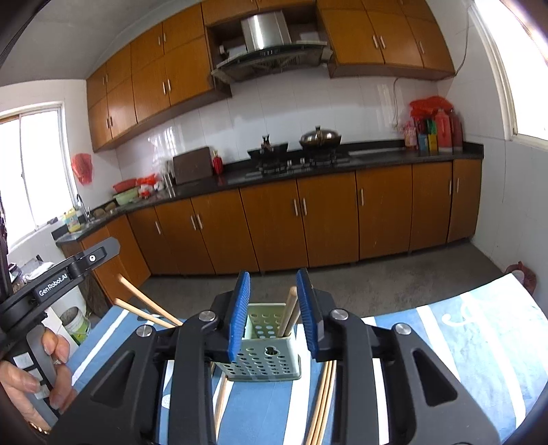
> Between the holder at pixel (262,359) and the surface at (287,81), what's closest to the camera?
the holder at pixel (262,359)
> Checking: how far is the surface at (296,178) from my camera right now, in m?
approx. 1.290 m
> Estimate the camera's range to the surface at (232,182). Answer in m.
approx. 1.395 m
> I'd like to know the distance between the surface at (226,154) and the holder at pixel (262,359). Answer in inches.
approx. 72.5 in
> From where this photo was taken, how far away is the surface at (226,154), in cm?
approx. 185.1 cm
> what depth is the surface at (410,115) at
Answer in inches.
approx. 57.0 in
